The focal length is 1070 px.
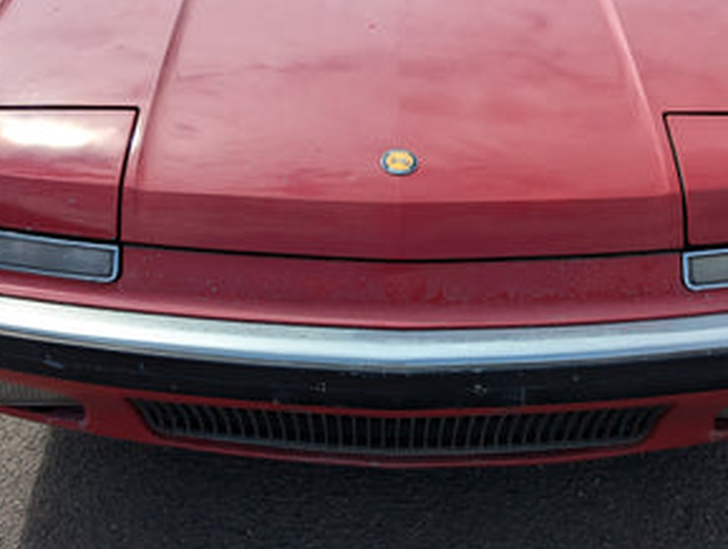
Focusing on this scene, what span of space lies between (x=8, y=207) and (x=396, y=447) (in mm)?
761

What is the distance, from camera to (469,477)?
2392mm

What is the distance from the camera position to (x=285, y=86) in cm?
186

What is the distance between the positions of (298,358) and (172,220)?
1.01 ft

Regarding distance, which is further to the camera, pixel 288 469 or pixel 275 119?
pixel 288 469

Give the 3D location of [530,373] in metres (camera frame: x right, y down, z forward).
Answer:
(0.25, 0.15, 1.66)

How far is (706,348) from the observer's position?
1.69 m

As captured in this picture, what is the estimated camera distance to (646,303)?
1.72m

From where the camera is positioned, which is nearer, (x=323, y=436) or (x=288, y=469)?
(x=323, y=436)

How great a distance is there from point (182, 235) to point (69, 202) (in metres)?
0.20

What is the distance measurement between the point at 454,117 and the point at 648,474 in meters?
1.03

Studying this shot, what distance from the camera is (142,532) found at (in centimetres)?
220

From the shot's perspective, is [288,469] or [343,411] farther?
[288,469]

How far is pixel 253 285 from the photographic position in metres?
1.70

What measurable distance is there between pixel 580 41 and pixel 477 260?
1.85 feet

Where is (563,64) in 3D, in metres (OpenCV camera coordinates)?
(0.37, -0.39, 1.94)

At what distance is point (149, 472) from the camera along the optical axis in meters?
2.38

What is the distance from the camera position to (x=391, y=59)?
192 cm

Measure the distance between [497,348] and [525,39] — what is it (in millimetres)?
662

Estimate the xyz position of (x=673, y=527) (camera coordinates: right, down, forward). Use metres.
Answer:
(0.63, 0.51, 2.24)

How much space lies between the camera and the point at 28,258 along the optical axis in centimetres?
177
